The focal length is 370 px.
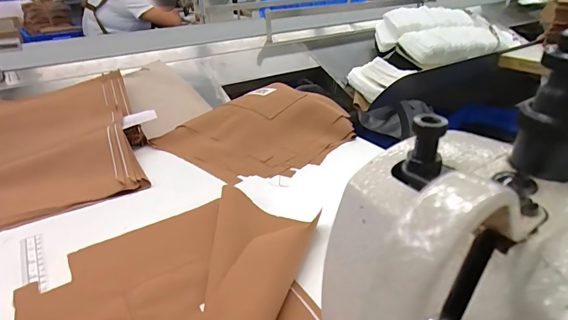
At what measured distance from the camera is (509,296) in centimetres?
8.2

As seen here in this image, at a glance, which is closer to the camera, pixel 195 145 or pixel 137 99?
pixel 195 145

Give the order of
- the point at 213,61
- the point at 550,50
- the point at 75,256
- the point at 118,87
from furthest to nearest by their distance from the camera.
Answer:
the point at 550,50, the point at 213,61, the point at 118,87, the point at 75,256

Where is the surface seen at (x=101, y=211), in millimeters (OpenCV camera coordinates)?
(-239, 67, 482)

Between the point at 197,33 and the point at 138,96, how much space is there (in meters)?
0.452

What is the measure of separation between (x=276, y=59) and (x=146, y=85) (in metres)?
0.378

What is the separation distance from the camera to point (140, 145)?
625mm

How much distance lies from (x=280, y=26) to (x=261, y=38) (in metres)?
0.078

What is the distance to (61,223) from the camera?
0.457 metres

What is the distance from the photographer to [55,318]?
335mm

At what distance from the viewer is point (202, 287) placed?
359 millimetres

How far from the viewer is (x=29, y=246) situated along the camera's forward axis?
0.418m

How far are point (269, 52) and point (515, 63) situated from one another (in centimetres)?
78.8

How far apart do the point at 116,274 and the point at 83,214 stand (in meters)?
0.139

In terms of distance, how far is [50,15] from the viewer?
2.053 metres

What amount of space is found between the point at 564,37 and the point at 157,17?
5.810ft

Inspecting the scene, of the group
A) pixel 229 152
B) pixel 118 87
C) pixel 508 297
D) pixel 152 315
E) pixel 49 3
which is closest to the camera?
pixel 508 297

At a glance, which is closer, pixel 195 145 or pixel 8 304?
pixel 8 304

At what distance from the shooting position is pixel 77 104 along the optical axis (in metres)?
0.789

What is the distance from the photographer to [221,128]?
644 millimetres

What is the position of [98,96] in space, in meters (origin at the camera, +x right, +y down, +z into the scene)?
(-0.402, -0.137, 0.798)

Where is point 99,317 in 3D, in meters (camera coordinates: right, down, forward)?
(-0.168, 0.143, 0.334)

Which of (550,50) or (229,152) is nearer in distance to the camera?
(229,152)
